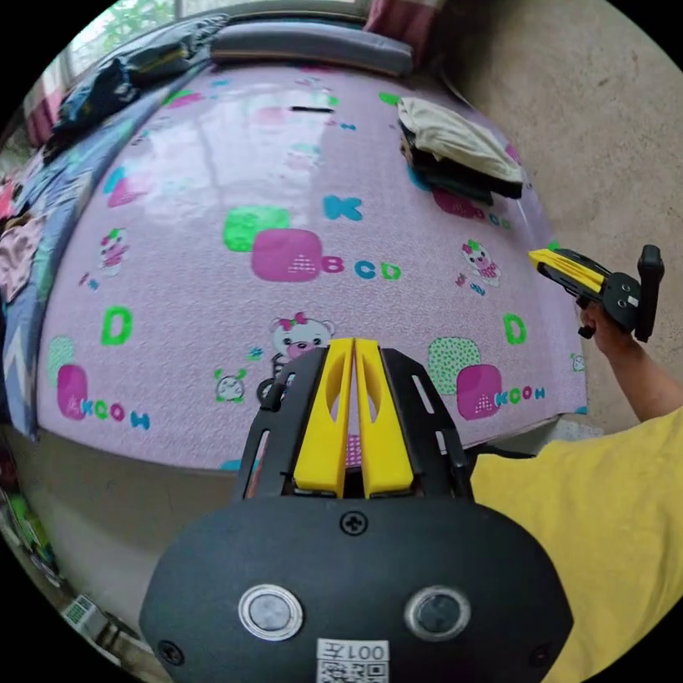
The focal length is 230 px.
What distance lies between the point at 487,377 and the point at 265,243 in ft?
2.04

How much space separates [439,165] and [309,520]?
780 millimetres

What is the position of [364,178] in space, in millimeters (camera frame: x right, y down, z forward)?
(54, -454, 563)

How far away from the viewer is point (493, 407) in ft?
1.65

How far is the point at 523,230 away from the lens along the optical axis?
0.61 metres

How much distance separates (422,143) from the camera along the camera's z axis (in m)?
0.46

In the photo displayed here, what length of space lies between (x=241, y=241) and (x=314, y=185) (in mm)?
245

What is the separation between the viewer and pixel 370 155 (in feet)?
1.91

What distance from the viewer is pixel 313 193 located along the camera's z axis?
1.760 ft

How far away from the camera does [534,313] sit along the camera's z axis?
1.843ft

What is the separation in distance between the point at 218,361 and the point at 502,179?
88.7 cm

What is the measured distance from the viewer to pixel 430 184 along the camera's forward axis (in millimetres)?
589

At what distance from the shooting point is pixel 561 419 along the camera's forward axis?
0.53m

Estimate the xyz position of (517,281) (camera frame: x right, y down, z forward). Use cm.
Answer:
(52.8, -18.6, 57.1)

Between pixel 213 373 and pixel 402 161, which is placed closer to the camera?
pixel 213 373

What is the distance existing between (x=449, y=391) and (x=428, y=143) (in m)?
0.64

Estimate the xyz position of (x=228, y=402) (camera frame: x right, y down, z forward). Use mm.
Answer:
(-231, 121, 438)

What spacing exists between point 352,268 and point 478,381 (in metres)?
0.41

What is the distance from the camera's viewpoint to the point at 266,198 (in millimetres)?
520
